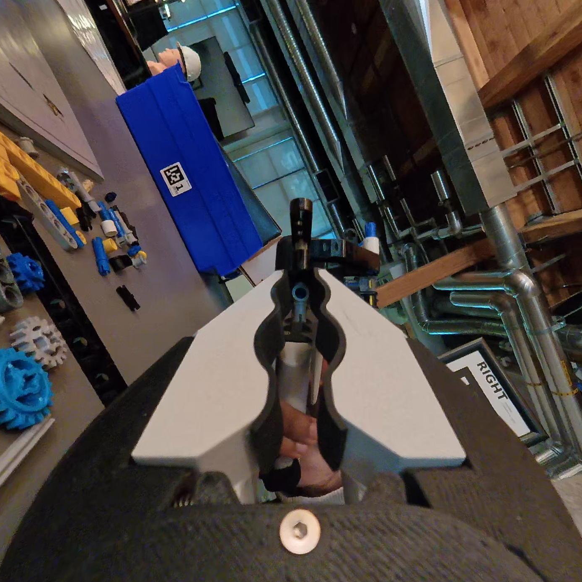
The blue bin near column 187, row 177 vs the assembly near column 302, row 239, which is nearer the lens?
The assembly
Less than 18 centimetres between the lens and the point at column 18, row 19? Write 1 for yes and 0 for no.
0
Which of the point at column 135, row 58 and the point at column 381, row 301 is the camera farther from?
The point at column 381, row 301
Along the viewing direction, how far away is the point at column 412, row 203?
450 centimetres
